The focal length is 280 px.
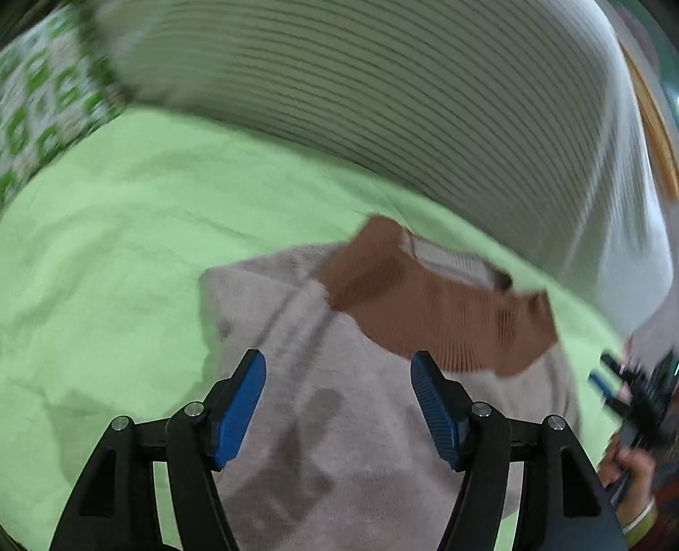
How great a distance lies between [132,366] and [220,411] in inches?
4.72

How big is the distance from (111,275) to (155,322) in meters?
0.050

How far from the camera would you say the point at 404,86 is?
19.1cm

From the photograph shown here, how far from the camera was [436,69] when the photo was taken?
173 millimetres

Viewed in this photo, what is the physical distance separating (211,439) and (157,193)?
0.185m

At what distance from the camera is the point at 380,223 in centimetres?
24.1

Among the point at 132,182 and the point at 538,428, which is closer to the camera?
the point at 538,428

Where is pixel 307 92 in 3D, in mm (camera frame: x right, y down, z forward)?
(-29, -161, 202)

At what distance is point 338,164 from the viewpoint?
244 millimetres

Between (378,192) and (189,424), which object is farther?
(378,192)

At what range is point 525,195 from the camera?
0.821 ft

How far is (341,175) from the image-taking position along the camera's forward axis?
9.59 inches

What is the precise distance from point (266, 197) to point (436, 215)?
6.73 inches

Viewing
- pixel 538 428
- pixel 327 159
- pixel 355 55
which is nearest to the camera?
pixel 538 428

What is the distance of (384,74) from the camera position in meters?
0.184

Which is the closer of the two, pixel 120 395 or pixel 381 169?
pixel 120 395

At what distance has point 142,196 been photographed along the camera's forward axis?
6.44 inches

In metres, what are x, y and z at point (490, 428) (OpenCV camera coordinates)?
(0.042, 0.043, 0.060)

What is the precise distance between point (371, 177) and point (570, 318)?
1.452 feet

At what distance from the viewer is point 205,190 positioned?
188 mm

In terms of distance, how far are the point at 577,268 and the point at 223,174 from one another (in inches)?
19.49

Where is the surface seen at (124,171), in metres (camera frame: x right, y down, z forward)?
(-0.177, -0.086, 0.162)

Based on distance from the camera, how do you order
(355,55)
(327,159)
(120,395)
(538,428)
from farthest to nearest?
(327,159)
(355,55)
(120,395)
(538,428)
